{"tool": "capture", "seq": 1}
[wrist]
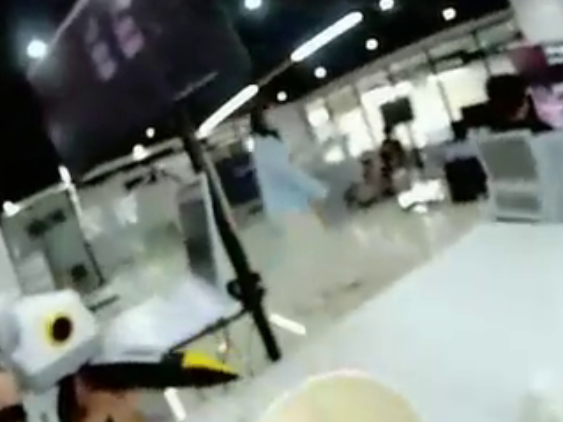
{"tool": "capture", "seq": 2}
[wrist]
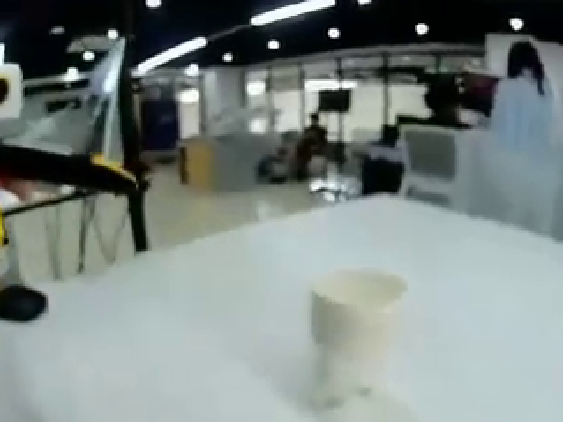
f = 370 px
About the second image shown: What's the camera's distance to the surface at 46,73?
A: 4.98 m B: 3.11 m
A
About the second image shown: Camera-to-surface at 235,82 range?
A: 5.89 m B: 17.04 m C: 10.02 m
A
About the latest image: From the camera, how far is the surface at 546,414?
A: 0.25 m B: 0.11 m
A
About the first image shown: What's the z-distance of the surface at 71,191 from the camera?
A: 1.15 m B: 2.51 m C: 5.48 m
C
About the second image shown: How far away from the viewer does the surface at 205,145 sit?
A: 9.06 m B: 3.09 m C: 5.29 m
C
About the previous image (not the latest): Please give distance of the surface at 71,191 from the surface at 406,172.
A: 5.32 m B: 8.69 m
A
